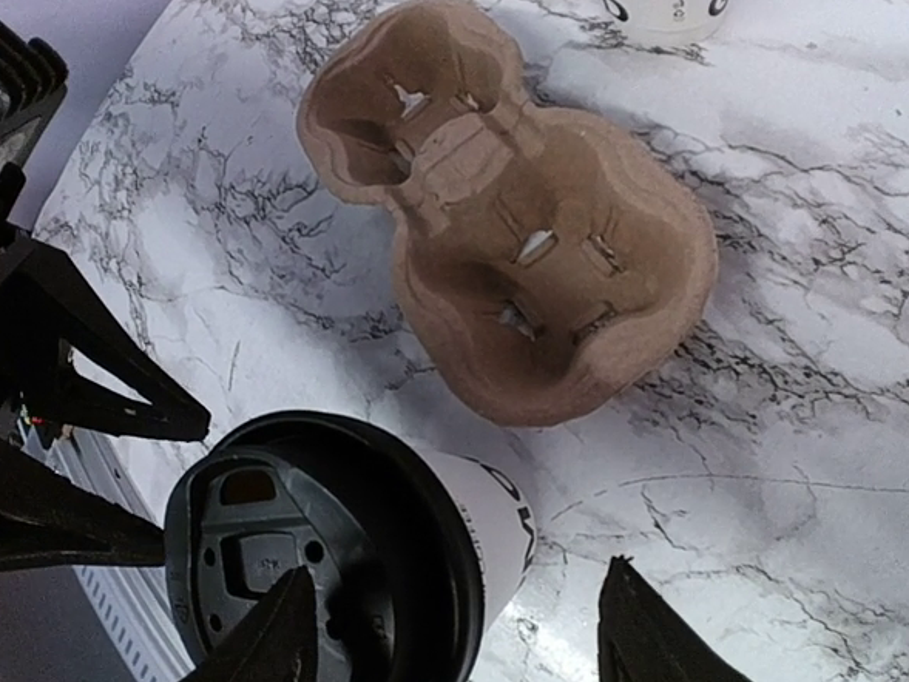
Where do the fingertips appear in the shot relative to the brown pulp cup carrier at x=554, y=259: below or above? Below
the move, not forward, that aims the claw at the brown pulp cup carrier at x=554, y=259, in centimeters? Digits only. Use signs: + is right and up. [+4.2, +1.6]
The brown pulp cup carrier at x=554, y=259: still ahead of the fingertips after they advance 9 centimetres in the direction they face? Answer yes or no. Yes
